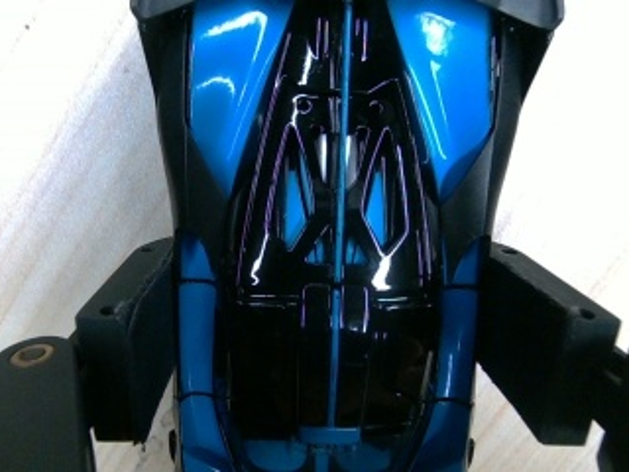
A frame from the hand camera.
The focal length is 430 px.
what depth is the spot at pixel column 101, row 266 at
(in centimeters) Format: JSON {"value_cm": 11.0}
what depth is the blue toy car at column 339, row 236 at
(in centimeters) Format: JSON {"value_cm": 7.3}
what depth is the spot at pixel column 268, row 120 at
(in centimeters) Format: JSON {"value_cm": 7.0}
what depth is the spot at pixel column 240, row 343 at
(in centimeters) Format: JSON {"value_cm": 7.5}
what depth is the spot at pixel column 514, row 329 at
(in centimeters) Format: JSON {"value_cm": 7.8}
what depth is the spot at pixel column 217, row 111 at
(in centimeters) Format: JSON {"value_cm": 6.9}
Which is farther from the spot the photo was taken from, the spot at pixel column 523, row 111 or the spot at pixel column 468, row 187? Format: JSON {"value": "spot at pixel column 523, row 111"}
